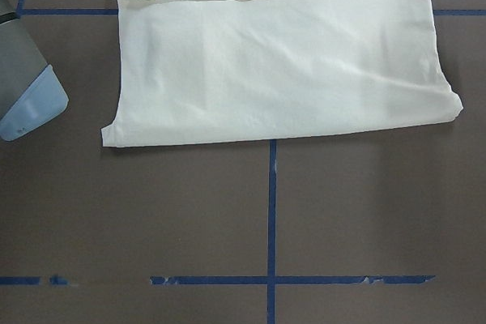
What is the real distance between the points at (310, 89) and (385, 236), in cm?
23.4
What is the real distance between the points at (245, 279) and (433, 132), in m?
0.34
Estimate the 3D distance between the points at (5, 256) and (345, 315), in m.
0.46
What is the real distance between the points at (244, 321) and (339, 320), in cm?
12.5
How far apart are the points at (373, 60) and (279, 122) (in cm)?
17.4
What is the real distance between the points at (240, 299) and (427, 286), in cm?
25.0
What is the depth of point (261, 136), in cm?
81.7
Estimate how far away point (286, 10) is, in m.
0.90
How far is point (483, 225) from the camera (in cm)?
78.9
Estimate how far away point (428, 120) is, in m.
0.82
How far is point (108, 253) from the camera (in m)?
0.76
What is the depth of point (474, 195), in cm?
79.9
